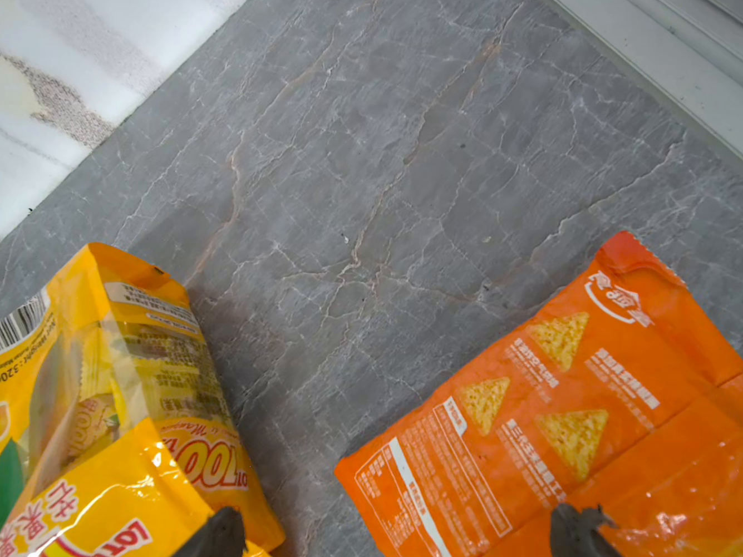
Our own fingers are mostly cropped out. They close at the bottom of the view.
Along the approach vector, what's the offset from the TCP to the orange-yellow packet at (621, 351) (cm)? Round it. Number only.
4
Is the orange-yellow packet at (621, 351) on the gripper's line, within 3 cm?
No
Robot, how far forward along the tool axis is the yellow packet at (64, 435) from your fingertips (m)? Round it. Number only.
0.05
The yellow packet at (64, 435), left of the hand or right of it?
left
